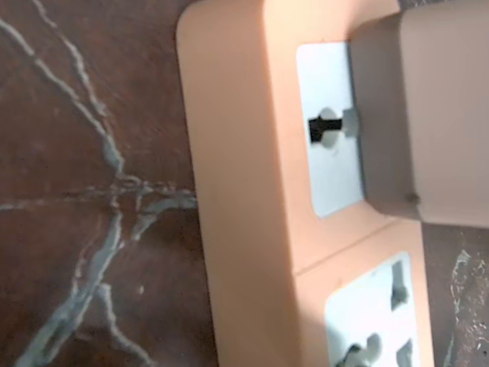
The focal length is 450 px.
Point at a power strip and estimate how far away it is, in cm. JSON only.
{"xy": [315, 268], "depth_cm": 9.2}
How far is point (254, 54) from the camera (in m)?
0.087
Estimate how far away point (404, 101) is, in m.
0.089
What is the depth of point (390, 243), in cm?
11.0
